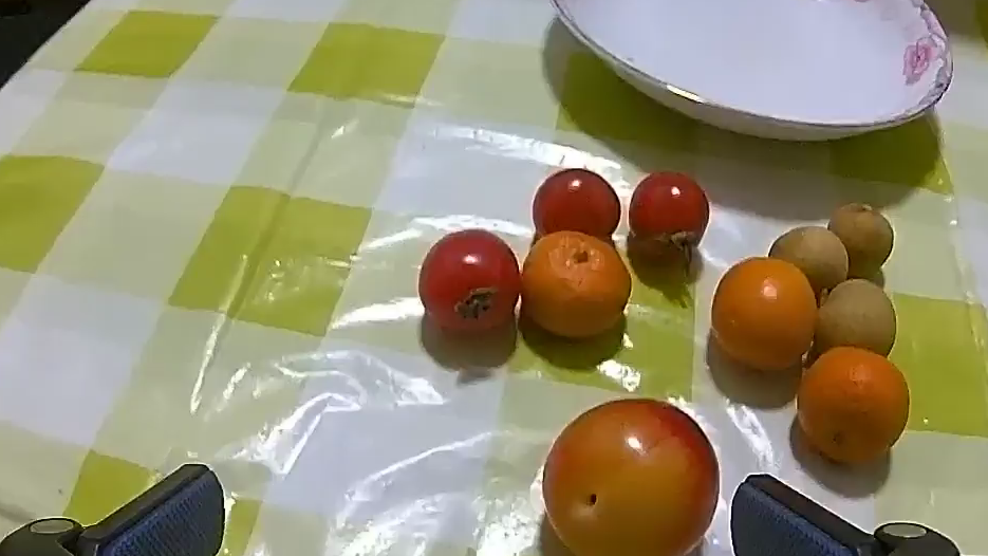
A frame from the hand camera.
Query: What's the minimum gripper opening that fits around the small red cherry tomato at (x=470, y=274)? [inches]
Result: 1.1 in.
Query: Work out how far the large orange-red tomato at (x=634, y=469) is from the camera's viewpoint. [inches]
Result: 6.9 in.
